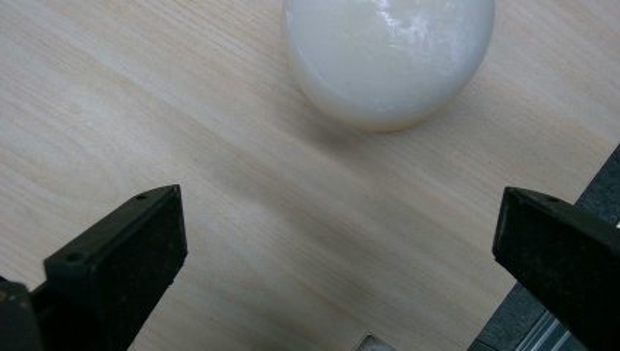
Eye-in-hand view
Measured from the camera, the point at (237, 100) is 132 millimeters away.
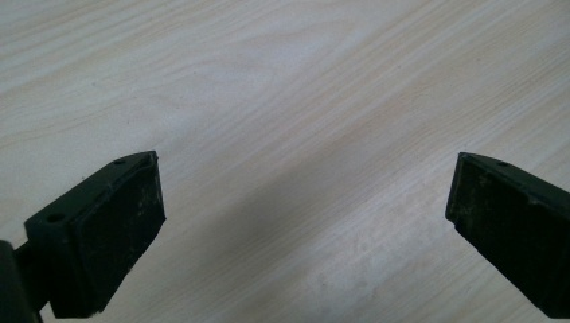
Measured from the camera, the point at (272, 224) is 154 millimeters away.
